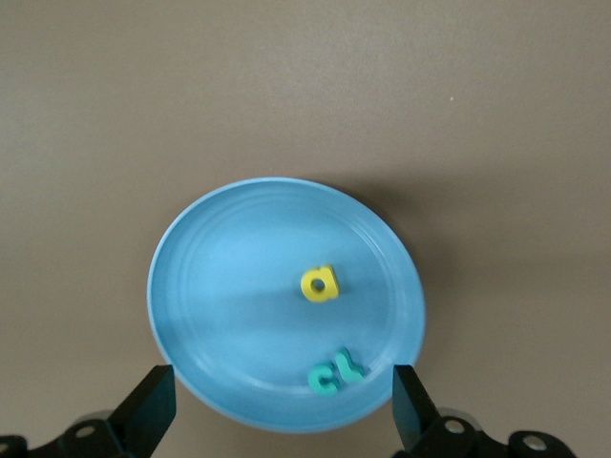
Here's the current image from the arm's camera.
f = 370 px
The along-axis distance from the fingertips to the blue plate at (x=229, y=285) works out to 11.8 centimetres.
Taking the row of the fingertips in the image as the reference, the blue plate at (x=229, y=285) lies above it.
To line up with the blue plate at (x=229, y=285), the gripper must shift left.
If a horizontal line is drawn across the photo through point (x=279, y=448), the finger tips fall above it.
